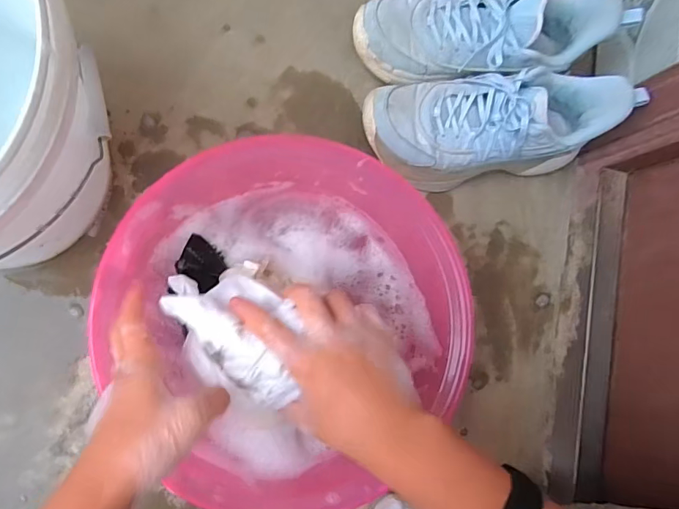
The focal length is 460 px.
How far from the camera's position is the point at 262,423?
0.434 m

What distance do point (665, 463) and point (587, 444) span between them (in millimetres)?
71

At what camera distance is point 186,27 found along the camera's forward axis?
0.523 meters

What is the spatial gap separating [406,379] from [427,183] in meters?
0.288

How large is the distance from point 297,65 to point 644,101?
37.3 centimetres

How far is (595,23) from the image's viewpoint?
0.542 metres

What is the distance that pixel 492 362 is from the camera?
0.588 meters

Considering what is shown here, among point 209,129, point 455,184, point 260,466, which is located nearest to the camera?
point 260,466

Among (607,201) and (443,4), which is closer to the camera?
(443,4)

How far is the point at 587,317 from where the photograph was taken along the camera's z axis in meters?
0.582

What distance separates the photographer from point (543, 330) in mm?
615

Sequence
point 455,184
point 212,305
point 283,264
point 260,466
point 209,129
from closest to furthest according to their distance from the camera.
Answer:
point 212,305
point 260,466
point 283,264
point 209,129
point 455,184

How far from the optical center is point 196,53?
52.6 centimetres

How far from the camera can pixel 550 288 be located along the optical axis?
631 millimetres

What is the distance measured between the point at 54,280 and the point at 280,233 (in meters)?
0.241

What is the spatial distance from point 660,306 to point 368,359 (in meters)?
0.384

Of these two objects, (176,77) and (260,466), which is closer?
(260,466)

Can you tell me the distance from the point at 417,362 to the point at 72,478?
0.339 meters

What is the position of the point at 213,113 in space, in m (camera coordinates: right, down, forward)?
(-0.148, -0.159, 0.527)

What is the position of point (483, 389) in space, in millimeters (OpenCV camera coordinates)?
(175, 172, 580)

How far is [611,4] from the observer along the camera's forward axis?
0.534 m

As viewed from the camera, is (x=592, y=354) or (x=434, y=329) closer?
(x=434, y=329)

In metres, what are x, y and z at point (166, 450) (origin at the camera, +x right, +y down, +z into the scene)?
(-0.104, 0.118, 0.254)
